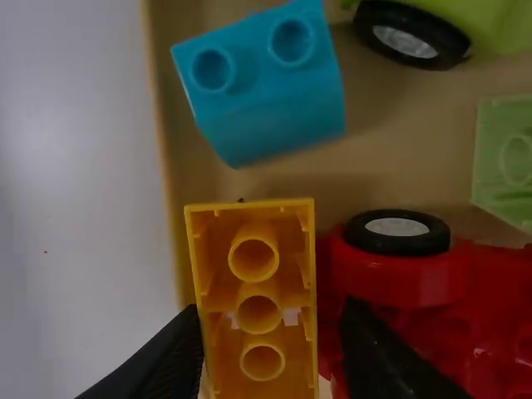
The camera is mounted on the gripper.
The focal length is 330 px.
How much do the fingers need to go left or right to get in line with the red car?
=> Right by 33 millimetres
What tool-frame translation puts the tip on the yellow block @ (283, 291)?
=> Right by 2 millimetres, then up by 15 millimetres, then back by 5 millimetres
Gripper-to-blue block @ (266, 99) alignment offset, please.
=> Left by 2 millimetres, then up by 62 millimetres
